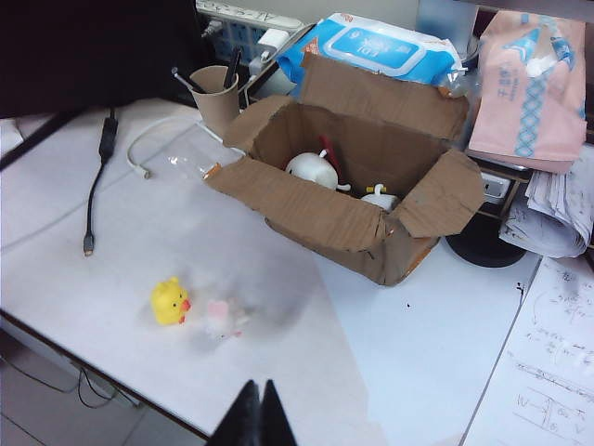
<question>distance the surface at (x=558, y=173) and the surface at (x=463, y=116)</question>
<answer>0.117 meters</answer>
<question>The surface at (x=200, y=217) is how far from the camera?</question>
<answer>0.582 meters</answer>
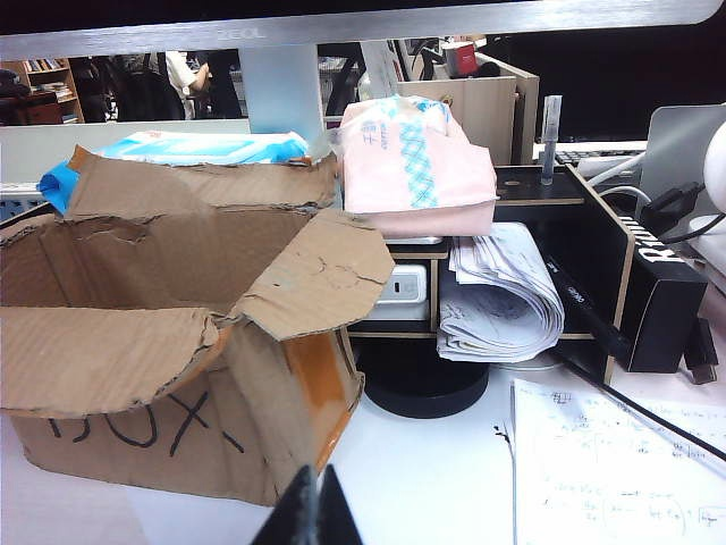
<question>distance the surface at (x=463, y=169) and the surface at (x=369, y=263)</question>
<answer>0.123 meters</answer>
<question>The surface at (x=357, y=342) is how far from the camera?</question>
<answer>0.422 meters</answer>
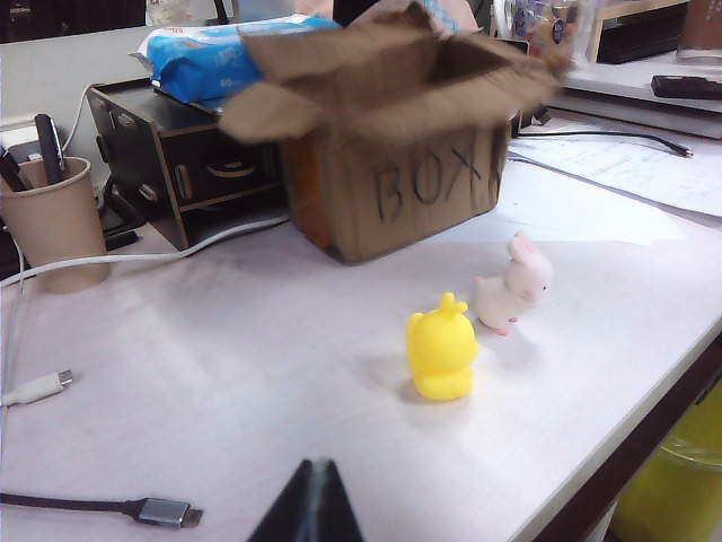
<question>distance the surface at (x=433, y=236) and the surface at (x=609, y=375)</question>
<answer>0.209 meters</answer>
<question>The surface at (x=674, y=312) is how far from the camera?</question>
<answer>0.362 meters</answer>
